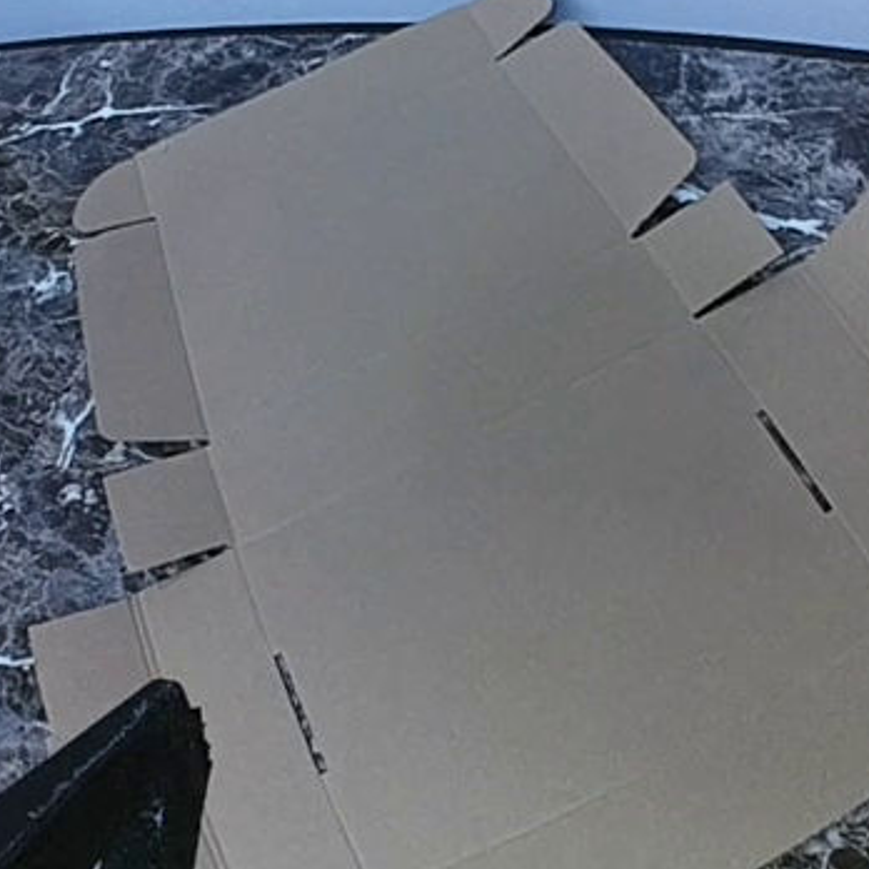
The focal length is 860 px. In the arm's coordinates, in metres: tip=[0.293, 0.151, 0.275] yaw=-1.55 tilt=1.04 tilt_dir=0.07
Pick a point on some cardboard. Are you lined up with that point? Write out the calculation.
Cardboard: at (613, 570)
Spot straight below the gripper: (622, 797)
Offset right in the image ≈ -0.003 m
Offset up in the image ≈ 0.101 m
Image right, in the arm's axes = (cos(yaw), sin(yaw)) = (cos(-1.55), sin(-1.55)) = (0.021, -1.000)
Image up, in the arm's axes = (-sin(yaw), cos(yaw)) = (1.000, 0.021)
Move = offset right × image right + offset up × image up = -0.003 × (0.021, -1.000) + 0.101 × (1.000, 0.021) = (0.101, 0.005) m
Goal = tip + move = (0.293, 0.151) + (0.101, 0.005) = (0.394, 0.156) m
Length of the move = √(0.101² + 0.005²) = 0.101 m
Lined up (within 0.02 m)? 0.101 ≥ 0.02, so no
